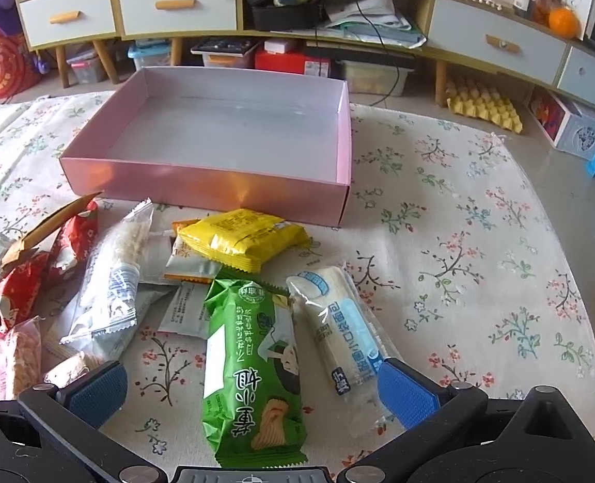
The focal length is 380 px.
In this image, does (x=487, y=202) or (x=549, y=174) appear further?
(x=549, y=174)

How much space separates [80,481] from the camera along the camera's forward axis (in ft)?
0.149

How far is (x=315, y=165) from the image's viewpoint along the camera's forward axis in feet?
1.175

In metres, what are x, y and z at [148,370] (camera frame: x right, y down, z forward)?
(-0.090, 0.078, 0.213)

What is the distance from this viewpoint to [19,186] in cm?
31.3

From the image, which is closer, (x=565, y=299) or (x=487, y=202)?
(x=565, y=299)

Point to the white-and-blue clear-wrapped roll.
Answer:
[343,335]

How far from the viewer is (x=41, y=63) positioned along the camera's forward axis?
1.049 m

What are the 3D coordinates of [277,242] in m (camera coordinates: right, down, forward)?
(-0.013, 0.001, 0.259)

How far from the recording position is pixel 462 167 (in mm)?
382

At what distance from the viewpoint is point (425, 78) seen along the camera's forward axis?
1.161m

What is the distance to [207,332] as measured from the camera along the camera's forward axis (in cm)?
22.5

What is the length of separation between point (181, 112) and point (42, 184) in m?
0.170

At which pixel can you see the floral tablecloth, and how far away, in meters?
(459,244), 0.306 meters

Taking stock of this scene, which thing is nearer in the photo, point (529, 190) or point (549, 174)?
point (529, 190)

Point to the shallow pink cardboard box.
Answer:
[201, 182]

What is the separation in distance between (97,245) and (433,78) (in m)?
1.186

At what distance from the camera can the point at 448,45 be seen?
92.8 cm

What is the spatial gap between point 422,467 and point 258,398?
0.121 meters

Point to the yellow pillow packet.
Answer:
(243, 237)

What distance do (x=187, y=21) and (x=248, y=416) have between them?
1.081 m
